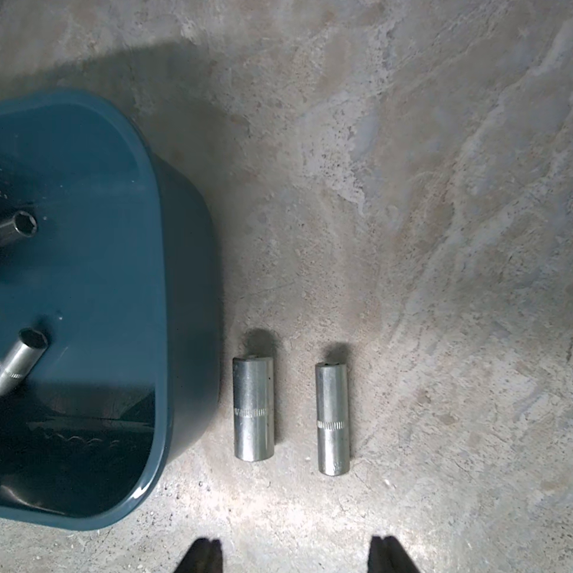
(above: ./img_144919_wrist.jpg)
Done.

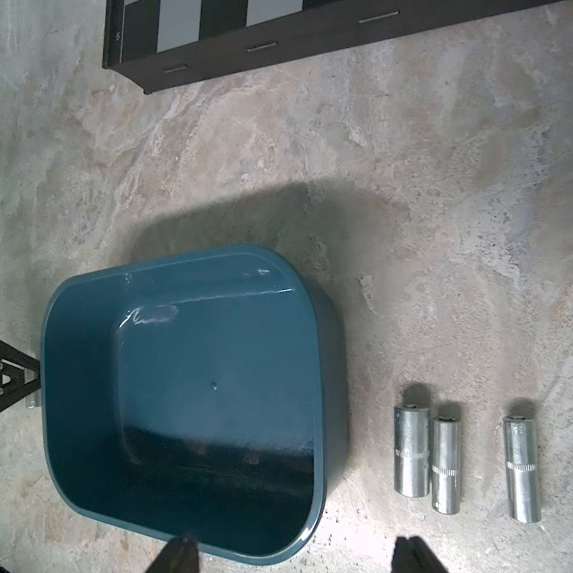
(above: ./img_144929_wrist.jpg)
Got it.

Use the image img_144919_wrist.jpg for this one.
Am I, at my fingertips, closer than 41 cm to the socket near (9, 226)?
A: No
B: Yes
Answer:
B
